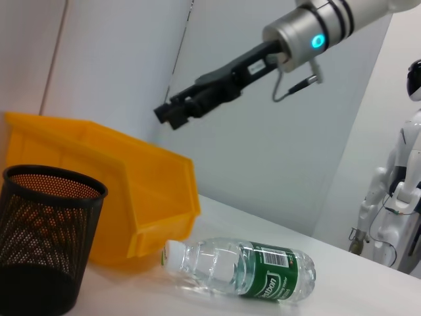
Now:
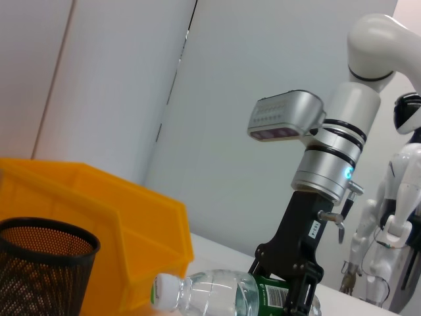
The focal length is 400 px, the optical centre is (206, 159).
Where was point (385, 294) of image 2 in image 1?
[392, 259]
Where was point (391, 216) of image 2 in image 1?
[400, 183]
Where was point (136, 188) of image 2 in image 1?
[143, 145]
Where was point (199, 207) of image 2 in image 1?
[207, 169]
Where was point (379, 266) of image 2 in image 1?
[387, 232]
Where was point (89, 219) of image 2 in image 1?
[97, 170]
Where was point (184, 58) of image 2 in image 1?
[192, 17]
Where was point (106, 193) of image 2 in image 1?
[114, 149]
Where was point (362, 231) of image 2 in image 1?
[370, 198]
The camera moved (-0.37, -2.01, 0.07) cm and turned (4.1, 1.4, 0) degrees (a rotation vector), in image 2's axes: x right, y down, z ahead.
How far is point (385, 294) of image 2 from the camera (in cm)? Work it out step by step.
In image 1: (392, 259)
Lens distortion: small
With the camera's turn undone = (392, 259) rotated by (-4.1, -1.4, 0) degrees = (384, 289)
Shift in y = 289 - 294 = -5 px, too small to triangulate
Estimated depth: about 179.7 cm
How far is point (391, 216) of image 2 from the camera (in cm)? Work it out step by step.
In image 1: (400, 183)
Lens distortion: small
With the camera's turn undone = (400, 183) rotated by (-4.1, -1.4, 0) degrees = (389, 211)
Shift in y = 211 - 216 = -5 px, too small to triangulate
Estimated depth: about 182.2 cm
